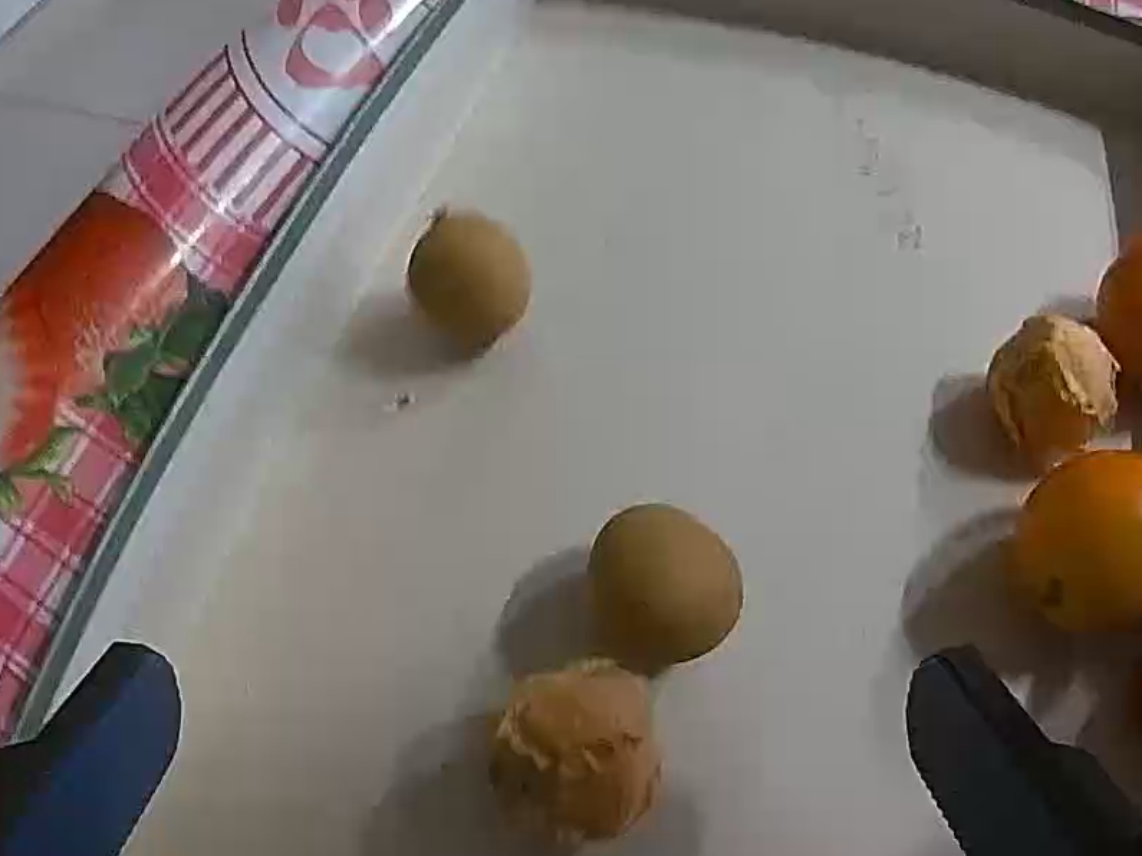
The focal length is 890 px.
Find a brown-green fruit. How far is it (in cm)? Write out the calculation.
Location: (664, 578)
Edges: (645, 503), (684, 662)
Span in pixels = sqrt((684 - 645)^2 + (662 - 503)^2) = 164 px
True span: about 2.8 cm
Depth = focal length * true span / span in pixels = 890 * 2.8 / 164 = 15.2 cm
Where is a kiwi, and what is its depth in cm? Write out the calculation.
Location: (464, 273)
Edges: (424, 230), (516, 322)
Span in pixels = sqrt((516 - 424)^2 + (322 - 230)^2) = 130 px
True span: about 2.7 cm
Depth = focal length * true span / span in pixels = 890 * 2.7 / 130 = 18.5 cm
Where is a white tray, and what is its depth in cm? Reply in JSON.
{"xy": [785, 247], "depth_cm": 20.0}
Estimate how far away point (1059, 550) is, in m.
0.134
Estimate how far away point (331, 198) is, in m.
0.181
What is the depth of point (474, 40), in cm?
22.4
